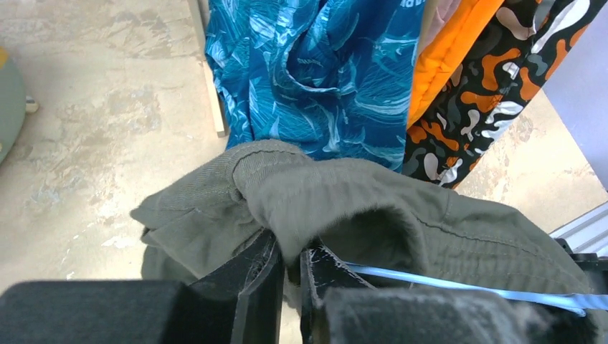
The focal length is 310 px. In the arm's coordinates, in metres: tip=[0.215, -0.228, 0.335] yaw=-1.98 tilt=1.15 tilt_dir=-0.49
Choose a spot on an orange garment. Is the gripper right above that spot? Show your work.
Orange garment: at (439, 59)
Where the gripper would land: (266, 259)
Error right in the image ~ 0.144 m
Error up in the image ~ 0.169 m
Image right, in the arm's axes = (cos(yaw), sin(yaw)) = (cos(-1.98), sin(-1.98)) = (-0.398, -0.917)
Image up, in the arm's axes = (-sin(yaw), cos(yaw)) = (0.917, -0.398)
Move = error right * image right + error up * image up = 0.144 * (-0.398, -0.917) + 0.169 * (0.917, -0.398) = (0.098, -0.199) m
Goal = tip + move = (0.215, -0.228) + (0.098, -0.199) = (0.313, -0.427) m
Length of the move = sqrt(0.098**2 + (-0.199)**2) = 0.222 m
Lined up (within 0.02 m)? 0.222 >= 0.02, so no
